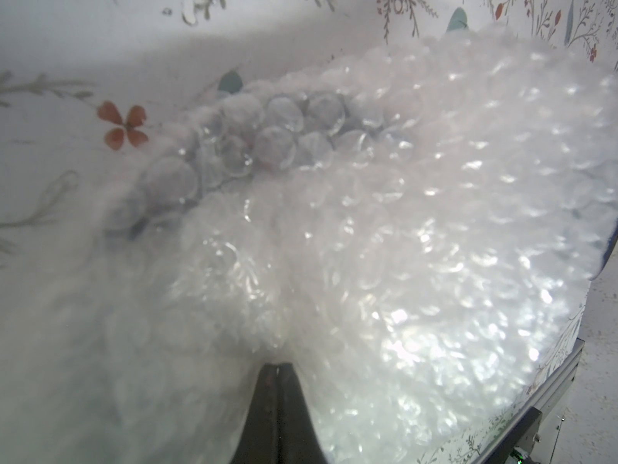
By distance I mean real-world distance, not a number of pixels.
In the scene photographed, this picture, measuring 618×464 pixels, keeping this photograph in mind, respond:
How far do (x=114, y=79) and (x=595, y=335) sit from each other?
2.424 feet

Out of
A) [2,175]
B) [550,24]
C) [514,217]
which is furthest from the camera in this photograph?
[550,24]

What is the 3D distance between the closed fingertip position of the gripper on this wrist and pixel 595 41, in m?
0.334

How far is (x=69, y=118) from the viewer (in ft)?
0.194

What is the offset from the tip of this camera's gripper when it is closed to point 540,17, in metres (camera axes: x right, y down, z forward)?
(0.154, -0.177, 0.080)

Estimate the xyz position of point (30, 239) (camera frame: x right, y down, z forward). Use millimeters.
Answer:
(-72, 2, 61)

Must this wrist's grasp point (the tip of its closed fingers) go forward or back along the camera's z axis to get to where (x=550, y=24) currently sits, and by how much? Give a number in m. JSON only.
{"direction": "forward", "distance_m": 0.088}

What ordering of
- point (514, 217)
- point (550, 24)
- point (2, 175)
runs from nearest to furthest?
point (2, 175) < point (514, 217) < point (550, 24)

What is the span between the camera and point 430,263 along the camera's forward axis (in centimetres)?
8.0

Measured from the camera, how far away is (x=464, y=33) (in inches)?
5.12

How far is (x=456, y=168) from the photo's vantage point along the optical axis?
7.7 cm

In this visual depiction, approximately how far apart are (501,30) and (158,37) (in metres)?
0.180

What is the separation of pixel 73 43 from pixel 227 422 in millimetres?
111

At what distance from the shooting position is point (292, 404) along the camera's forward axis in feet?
0.240

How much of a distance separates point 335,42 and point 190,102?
56 mm

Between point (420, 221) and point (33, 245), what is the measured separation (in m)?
0.105

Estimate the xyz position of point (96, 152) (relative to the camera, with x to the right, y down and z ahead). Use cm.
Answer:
(-5.6, -1.9, 6.3)

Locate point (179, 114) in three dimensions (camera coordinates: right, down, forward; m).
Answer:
(-0.038, -0.032, 0.072)

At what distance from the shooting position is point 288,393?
0.252ft

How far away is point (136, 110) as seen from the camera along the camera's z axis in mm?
66

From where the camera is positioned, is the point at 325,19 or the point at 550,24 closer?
the point at 325,19

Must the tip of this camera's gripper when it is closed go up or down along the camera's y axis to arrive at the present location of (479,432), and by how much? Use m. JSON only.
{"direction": "down", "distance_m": 0.155}

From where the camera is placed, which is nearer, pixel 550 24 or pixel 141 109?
pixel 141 109

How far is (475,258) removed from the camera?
0.257ft

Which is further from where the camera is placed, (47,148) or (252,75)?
(252,75)

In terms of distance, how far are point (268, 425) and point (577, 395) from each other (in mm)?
726

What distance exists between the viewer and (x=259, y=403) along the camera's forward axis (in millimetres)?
74
